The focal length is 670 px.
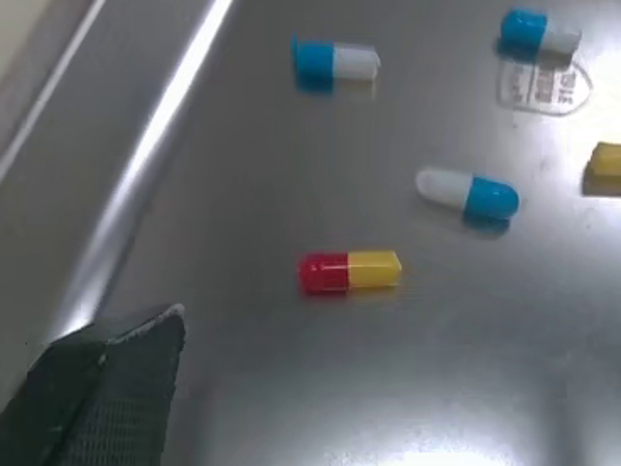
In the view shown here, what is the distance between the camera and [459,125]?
6.10 inches

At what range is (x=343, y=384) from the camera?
124mm

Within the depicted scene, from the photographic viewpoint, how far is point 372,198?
146 millimetres

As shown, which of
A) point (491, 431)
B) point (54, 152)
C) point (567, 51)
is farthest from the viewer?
point (567, 51)

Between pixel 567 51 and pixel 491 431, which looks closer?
pixel 491 431

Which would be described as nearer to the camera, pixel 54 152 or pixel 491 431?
pixel 491 431

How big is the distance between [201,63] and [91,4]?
0.029 metres

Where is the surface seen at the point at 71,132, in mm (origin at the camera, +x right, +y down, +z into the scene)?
(-50, -21, 144)

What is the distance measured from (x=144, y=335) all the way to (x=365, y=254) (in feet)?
0.194

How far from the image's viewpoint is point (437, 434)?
4.65 inches

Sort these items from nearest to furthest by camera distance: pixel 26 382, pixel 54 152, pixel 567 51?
pixel 26 382
pixel 54 152
pixel 567 51

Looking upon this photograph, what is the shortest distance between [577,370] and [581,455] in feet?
0.053

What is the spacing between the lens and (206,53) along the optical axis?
0.172 m

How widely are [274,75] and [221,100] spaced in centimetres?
1.5

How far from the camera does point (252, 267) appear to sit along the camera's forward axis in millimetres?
139

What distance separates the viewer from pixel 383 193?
147 millimetres

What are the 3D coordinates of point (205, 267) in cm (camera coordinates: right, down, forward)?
(-2.2, 0.7, 14.0)

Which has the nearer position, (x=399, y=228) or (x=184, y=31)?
(x=399, y=228)

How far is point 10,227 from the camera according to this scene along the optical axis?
13.1 centimetres

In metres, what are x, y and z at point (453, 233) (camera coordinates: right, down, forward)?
(0.030, 0.000, 0.140)

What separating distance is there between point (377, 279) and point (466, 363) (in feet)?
0.080

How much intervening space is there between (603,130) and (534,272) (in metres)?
0.043

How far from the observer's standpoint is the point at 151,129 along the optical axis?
159mm
